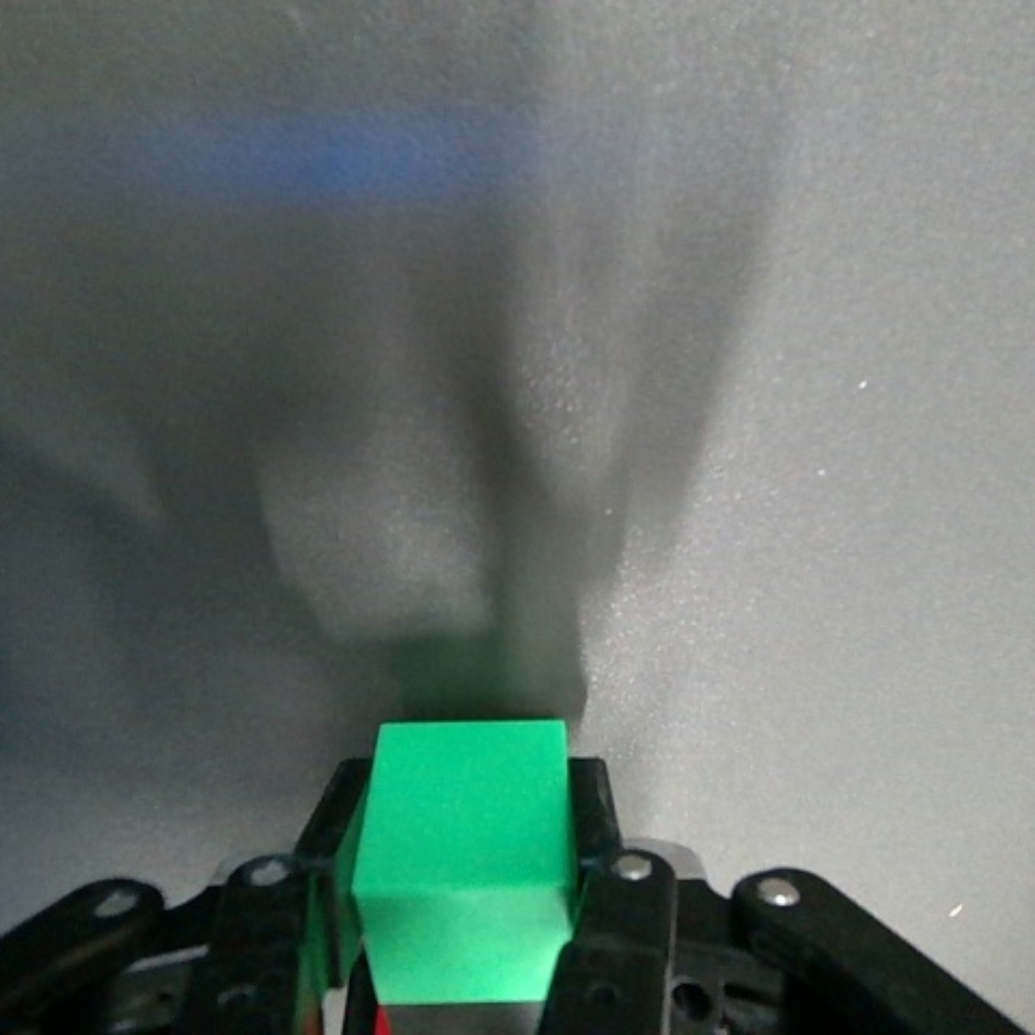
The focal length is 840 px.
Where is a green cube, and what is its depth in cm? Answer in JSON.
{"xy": [464, 878], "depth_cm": 12.8}
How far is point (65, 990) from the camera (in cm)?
9.7
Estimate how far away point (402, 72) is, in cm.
10.0
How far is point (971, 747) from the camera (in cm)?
17.3
